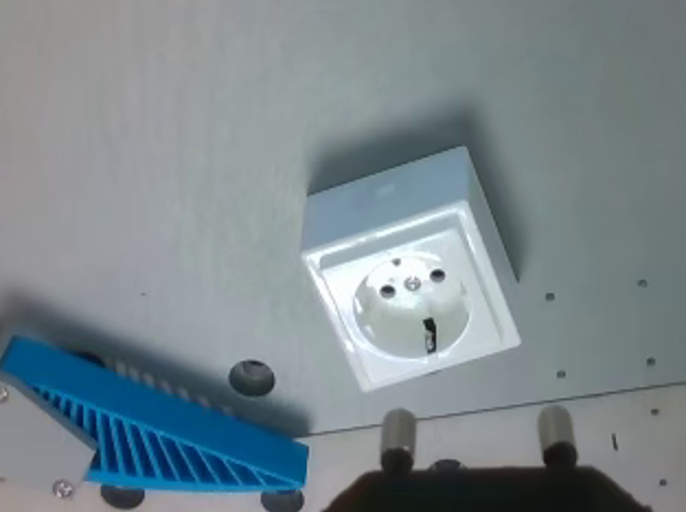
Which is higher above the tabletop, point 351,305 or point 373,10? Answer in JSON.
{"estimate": "point 351,305"}
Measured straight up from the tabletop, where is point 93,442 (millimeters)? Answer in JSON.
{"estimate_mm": 37}
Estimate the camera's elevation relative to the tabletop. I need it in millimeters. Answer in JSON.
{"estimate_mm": 441}
